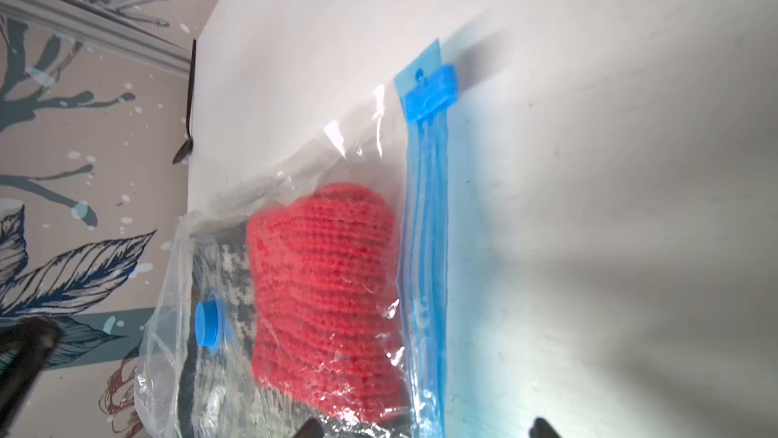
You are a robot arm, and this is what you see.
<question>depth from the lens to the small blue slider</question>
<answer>13.2 centimeters</answer>
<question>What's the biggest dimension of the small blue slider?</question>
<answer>2.7 centimeters</answer>
